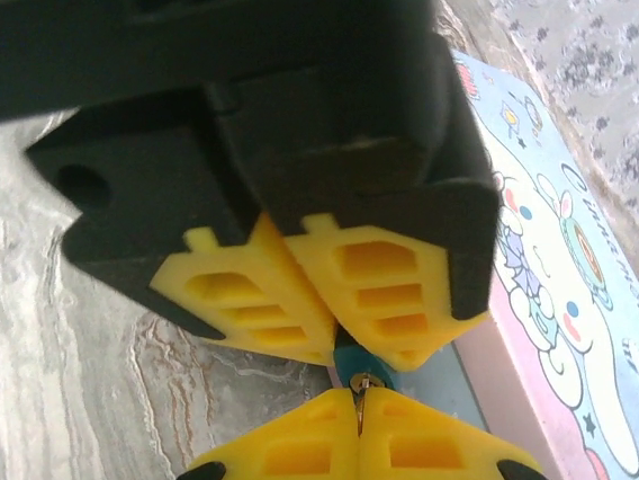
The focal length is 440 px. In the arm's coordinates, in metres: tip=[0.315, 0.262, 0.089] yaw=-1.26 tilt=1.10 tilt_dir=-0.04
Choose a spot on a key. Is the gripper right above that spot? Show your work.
Key: pixel (363, 396)
Going straight down, the gripper lands at: (236, 451)
Gap right in the image ≈ -0.004 m
Gap up in the image ≈ 0.001 m
Image right, in the arm's axes = (cos(yaw), sin(yaw)) = (cos(-1.26), sin(-1.26)) = (0.306, -0.952)
Image up, in the arm's axes = (-sin(yaw), cos(yaw)) = (0.952, 0.306)
Move = gap right * image right + gap up * image up = -0.004 * (0.306, -0.952) + 0.001 * (0.952, 0.306) = (0.000, 0.004) m
Target = tip + move = (0.315, 0.262) + (0.000, 0.004) = (0.315, 0.266) m
Distance to move = sqrt(0.000^2 + 0.004^2) = 0.004 m
Lined up (within 0.02 m)? 0.004 < 0.02, so yes
